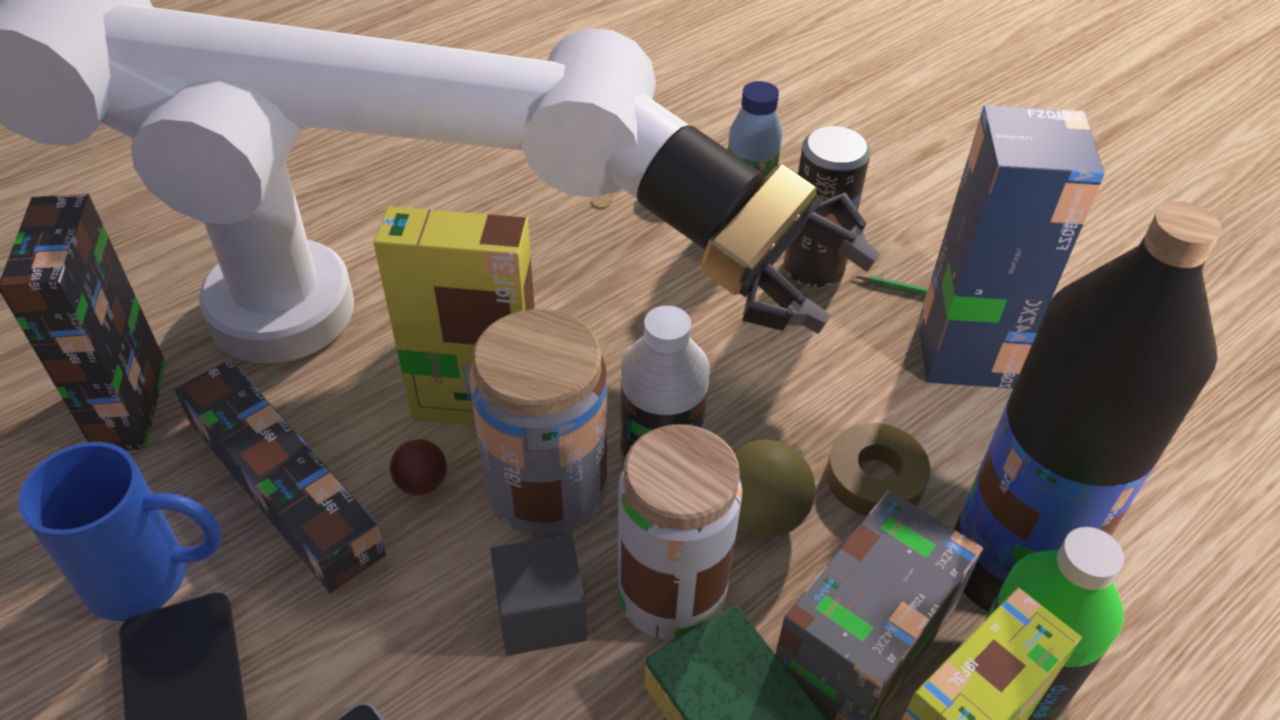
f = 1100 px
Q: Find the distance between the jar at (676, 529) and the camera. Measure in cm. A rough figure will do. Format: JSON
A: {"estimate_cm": 62}
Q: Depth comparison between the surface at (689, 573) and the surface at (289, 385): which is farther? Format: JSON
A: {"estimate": "surface at (289, 385)"}
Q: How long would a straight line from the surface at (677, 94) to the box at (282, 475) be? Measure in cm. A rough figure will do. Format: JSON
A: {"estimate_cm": 58}
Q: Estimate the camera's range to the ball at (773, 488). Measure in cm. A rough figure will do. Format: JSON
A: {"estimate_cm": 72}
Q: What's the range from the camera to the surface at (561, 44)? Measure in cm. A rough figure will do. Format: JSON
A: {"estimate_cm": 84}
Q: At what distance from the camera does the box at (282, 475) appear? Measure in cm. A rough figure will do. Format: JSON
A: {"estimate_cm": 74}
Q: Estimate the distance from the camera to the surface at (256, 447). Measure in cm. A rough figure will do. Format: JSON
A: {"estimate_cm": 76}
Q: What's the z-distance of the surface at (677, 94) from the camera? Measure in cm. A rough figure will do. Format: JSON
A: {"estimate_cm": 112}
